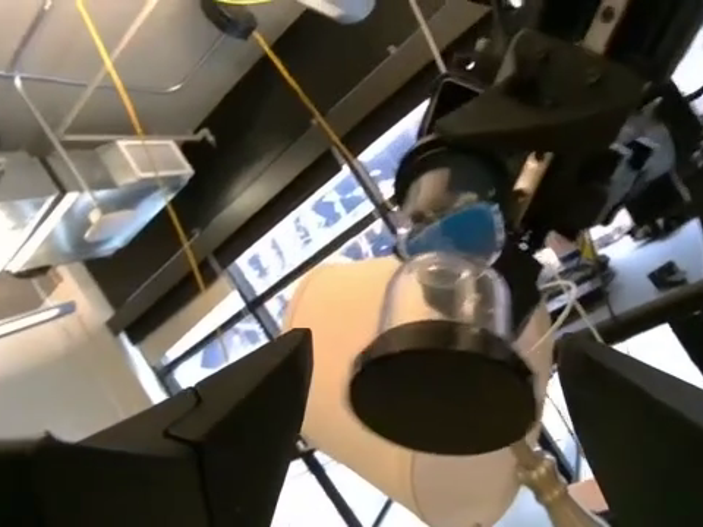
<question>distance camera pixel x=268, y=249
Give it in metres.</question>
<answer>About 4.1 meters</answer>
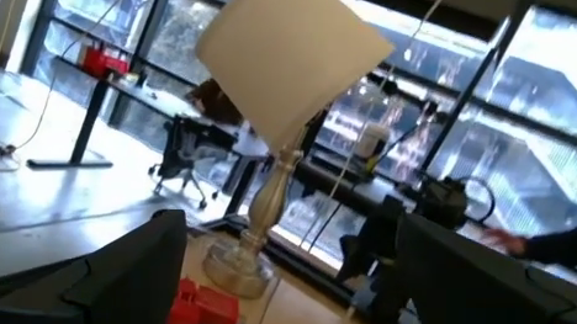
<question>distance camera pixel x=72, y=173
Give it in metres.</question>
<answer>About 2.8 meters</answer>
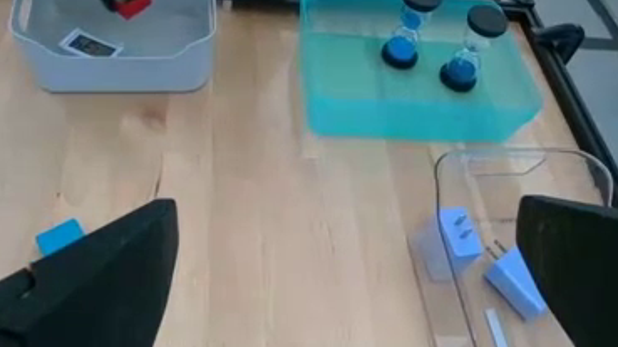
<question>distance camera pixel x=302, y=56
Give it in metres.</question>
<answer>About 0.6 meters</answer>
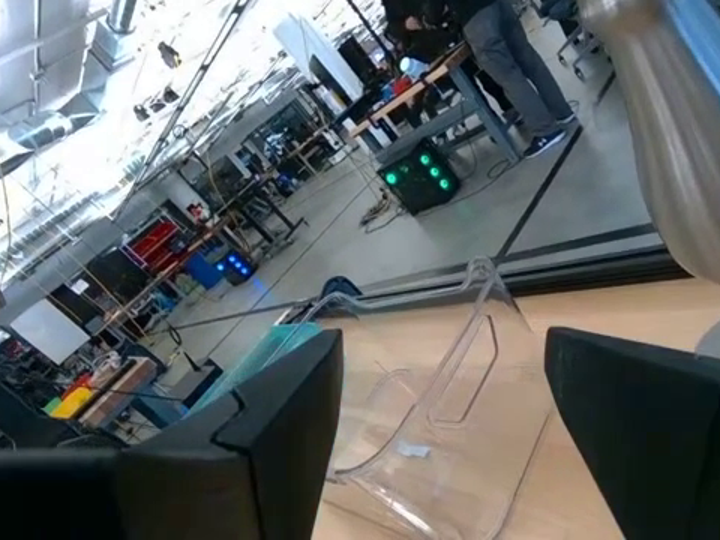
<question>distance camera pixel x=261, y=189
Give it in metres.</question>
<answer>About 5.5 meters</answer>
